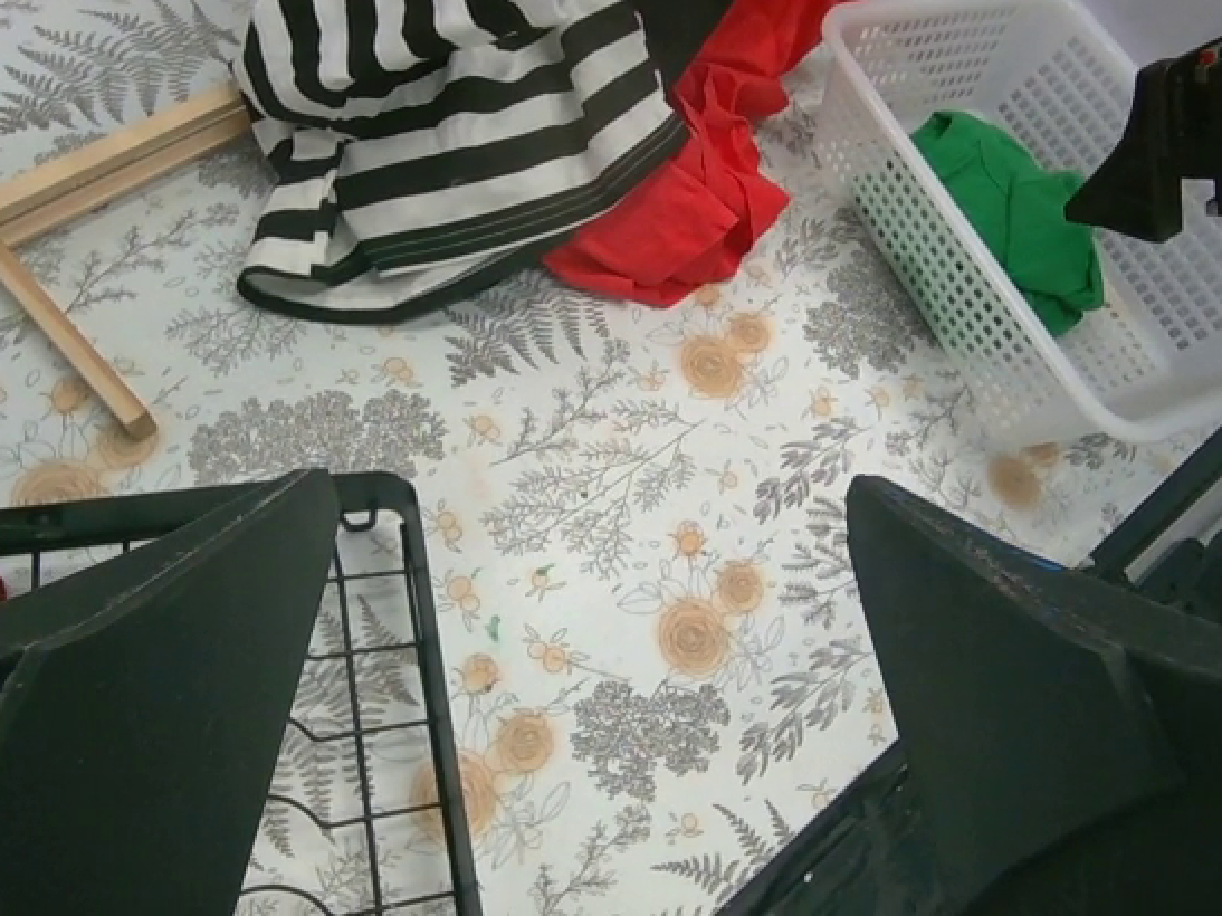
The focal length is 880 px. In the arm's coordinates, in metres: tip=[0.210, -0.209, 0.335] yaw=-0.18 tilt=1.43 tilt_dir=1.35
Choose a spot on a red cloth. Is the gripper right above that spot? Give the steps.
Red cloth: pixel (682, 233)
Where the gripper would land: (400, 755)
Error right in the picture ≈ 0.128 m
Error up in the picture ≈ 0.297 m
Picture right, in the arm's axes = (cos(yaw), sin(yaw)) = (cos(-0.18), sin(-0.18)) = (0.984, -0.179)
Picture up, in the arm's axes = (-sin(yaw), cos(yaw)) = (0.179, 0.984)
Move = error right · picture right + error up · picture up = 0.128 · (0.984, -0.179) + 0.297 · (0.179, 0.984) = (0.179, 0.269) m
Target = tip + move = (0.210, -0.209) + (0.179, 0.269) = (0.389, 0.060) m
Distance to move = √(0.179² + 0.269²) = 0.323 m
Lined up (within 0.02 m)? 0.323 ≥ 0.02, so no
